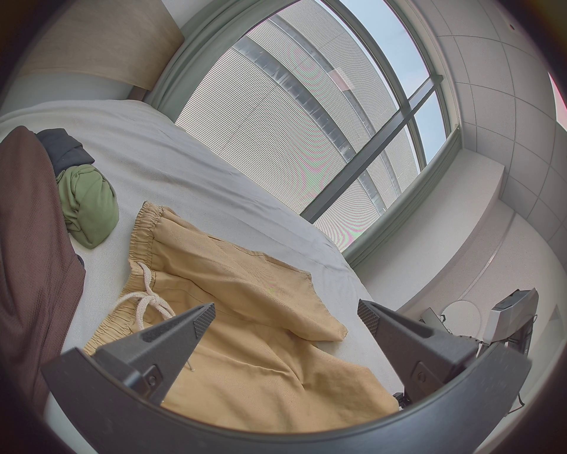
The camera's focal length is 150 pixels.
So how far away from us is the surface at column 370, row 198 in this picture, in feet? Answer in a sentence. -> The range from the camera to the surface at column 370, row 198 is 5.1 ft.
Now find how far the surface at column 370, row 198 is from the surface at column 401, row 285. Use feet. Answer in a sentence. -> As the crow flies, the surface at column 401, row 285 to the surface at column 370, row 198 is 3.6 ft.
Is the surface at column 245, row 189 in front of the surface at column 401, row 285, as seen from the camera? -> Yep.
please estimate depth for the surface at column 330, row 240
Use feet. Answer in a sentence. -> The distance from the camera to the surface at column 330, row 240 comes out to 4.9 ft.
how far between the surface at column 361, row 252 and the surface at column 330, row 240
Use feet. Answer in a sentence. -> The surface at column 361, row 252 and the surface at column 330, row 240 are 2.0 ft apart.
